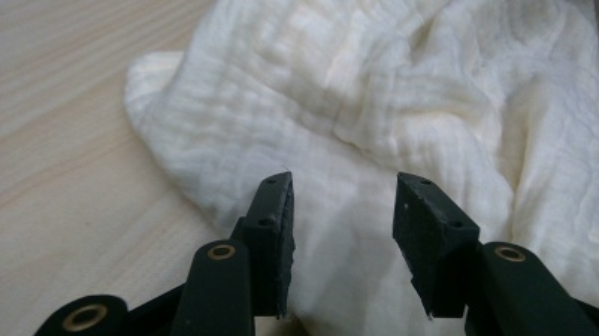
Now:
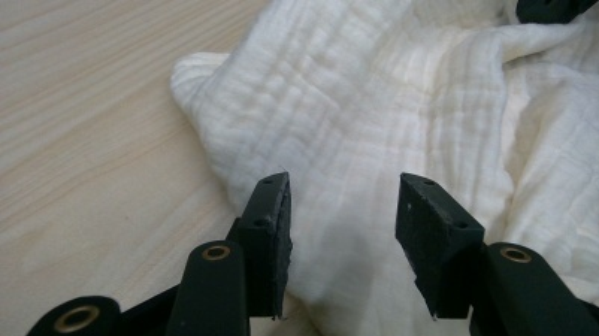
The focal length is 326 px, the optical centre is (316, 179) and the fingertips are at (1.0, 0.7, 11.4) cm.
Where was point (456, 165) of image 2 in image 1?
[443, 170]
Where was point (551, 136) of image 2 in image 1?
[544, 134]
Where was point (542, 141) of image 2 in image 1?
[535, 140]
